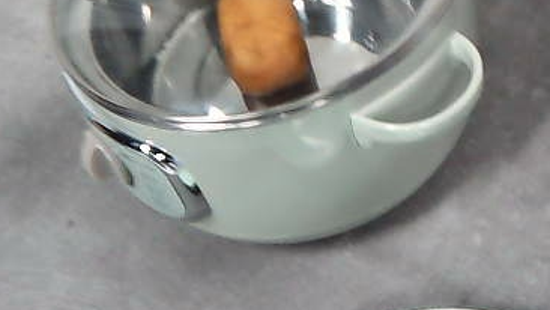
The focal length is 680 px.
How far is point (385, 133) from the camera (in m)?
0.323
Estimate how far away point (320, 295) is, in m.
0.413
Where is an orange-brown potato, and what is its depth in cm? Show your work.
Location: (262, 38)
Edges: (222, 45), (299, 25)
Size in the image = sqrt((299 - 222)^2 + (45 - 25)^2) = 80 px
Physical size ≈ 4.9 cm
Distance = focal length * physical size / size in the image = 680 * 4.9 / 80 = 41.7 cm
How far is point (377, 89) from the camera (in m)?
0.327
